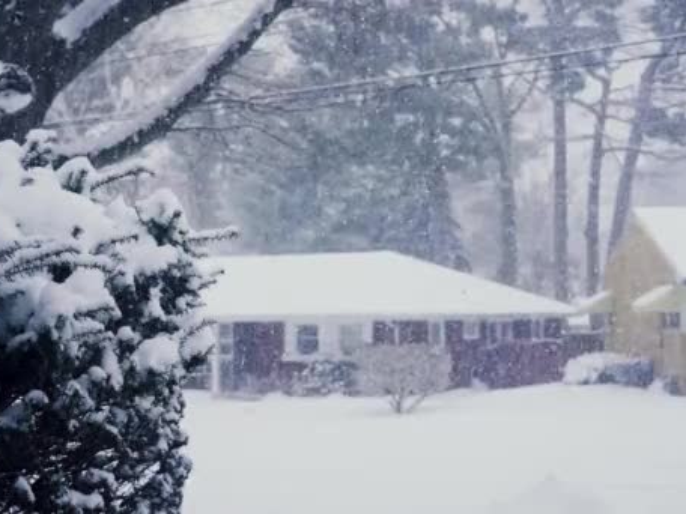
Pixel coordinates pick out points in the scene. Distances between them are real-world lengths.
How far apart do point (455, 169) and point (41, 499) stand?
139 feet

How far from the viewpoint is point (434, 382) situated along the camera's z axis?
85.5ft

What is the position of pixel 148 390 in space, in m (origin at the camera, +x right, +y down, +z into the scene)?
(-0.80, 0.55, 4.01)

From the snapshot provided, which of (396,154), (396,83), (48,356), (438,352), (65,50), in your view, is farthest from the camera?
(396,154)

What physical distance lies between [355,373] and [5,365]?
28074 mm

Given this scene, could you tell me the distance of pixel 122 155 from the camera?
28.2ft

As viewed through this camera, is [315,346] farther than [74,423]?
Yes

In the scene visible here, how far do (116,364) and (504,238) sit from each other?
1723 inches

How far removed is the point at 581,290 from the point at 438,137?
102 feet

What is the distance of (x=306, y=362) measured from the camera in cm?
3190

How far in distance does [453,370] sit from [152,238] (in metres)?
28.6

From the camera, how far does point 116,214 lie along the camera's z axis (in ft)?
16.1

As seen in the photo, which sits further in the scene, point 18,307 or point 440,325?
point 440,325

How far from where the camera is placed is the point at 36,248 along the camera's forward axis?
333 centimetres

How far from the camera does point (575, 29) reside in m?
44.6

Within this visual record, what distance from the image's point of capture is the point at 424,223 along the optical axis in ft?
151

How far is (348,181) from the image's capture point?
44367 millimetres

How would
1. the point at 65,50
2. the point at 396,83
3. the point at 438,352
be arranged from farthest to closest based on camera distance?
the point at 396,83 → the point at 438,352 → the point at 65,50

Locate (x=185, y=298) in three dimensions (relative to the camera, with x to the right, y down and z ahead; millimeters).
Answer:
(-775, 204, 4793)

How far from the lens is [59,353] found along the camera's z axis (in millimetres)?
3252

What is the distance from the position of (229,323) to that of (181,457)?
94.6 feet

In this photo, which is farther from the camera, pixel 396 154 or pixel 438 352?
pixel 396 154

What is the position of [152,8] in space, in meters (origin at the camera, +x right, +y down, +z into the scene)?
(-1.53, -2.01, 7.84)
